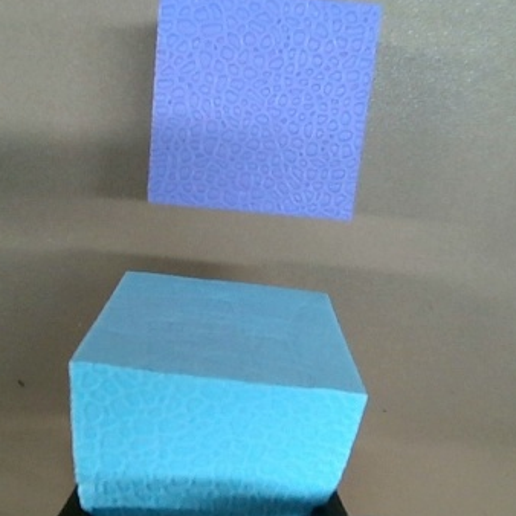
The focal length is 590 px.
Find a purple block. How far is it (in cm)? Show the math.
Location: (263, 72)
Edge pixels: (155, 92), (364, 113)
Span in pixels = sqrt((364 - 155)^2 + (113 - 92)^2) = 210 px
True span: about 5.7 cm
Depth = focal length * true span / span in pixels = 590 * 5.7 / 210 = 16.0 cm
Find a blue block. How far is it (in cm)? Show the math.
Location: (219, 396)
Edge pixels: (74, 431), (347, 455)
Span in pixels = sqrt((347 - 74)^2 + (455 - 431)^2) = 274 px
True span: about 5.8 cm
Depth = focal length * true span / span in pixels = 590 * 5.8 / 274 = 12.5 cm
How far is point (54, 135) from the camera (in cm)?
22.1
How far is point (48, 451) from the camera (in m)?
0.261
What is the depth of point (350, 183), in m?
0.166
